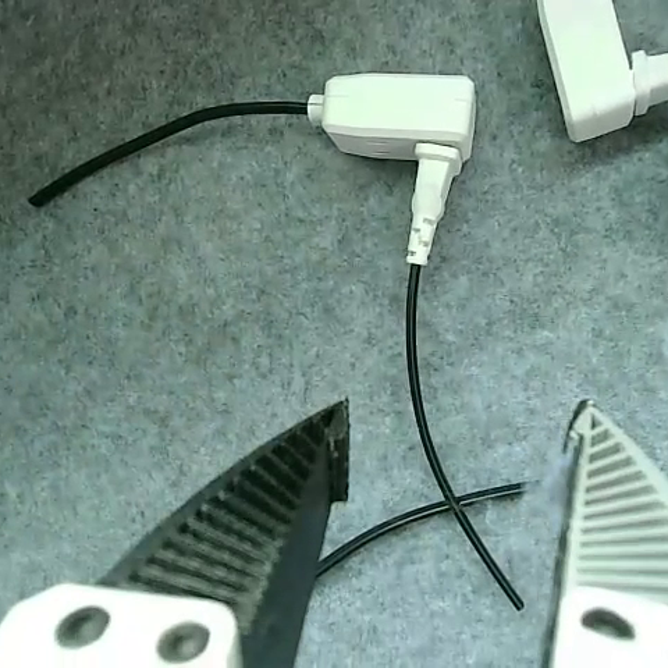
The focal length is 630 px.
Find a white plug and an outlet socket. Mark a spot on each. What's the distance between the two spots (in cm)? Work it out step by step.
White plug: at (430, 210), depth ≈ 20.7 cm
Outlet socket: at (391, 114), depth ≈ 20.1 cm
Difference in the image plane ≈ 3.2 cm
Depth difference = 20.7 − 20.1 = 0.6 cm
Total distance = √(difference in the image plane² + depth difference²) = √(3.2² + 0.6²) = 3.3 cm
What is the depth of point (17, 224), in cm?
26.2
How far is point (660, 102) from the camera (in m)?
0.194
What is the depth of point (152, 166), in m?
0.249
